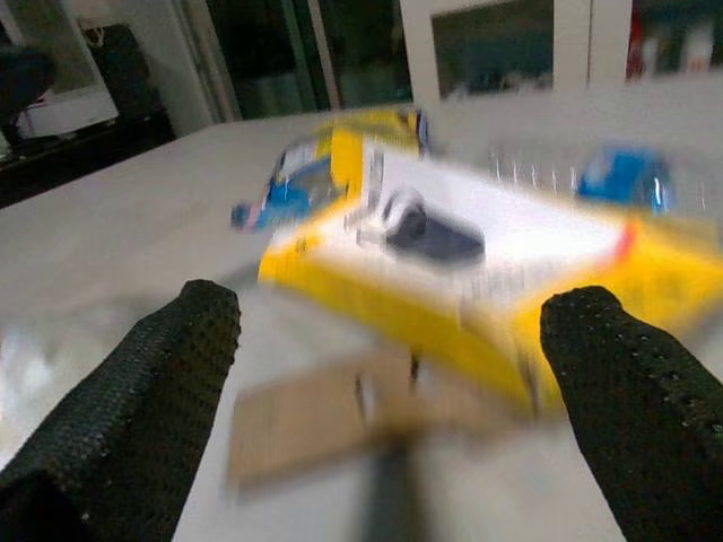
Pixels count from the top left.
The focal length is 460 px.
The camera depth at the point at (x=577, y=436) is 84 mm.
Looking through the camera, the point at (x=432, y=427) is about 149 mm away.
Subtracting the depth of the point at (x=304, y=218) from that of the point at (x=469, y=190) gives -109 mm.
